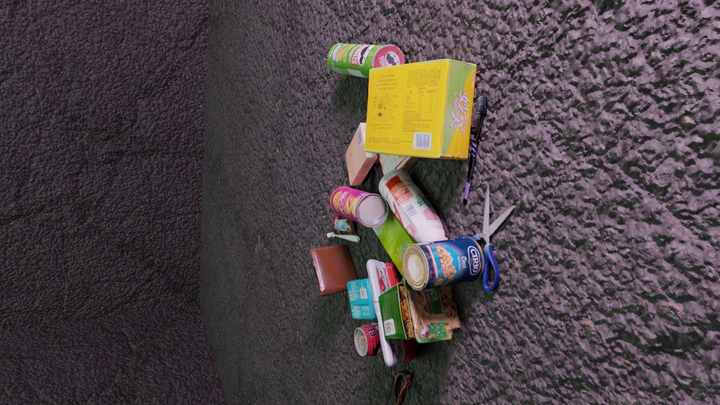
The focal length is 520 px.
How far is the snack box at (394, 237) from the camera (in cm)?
106.7
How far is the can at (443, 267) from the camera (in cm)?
83.4
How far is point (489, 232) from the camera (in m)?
0.83
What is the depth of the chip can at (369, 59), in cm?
110.0
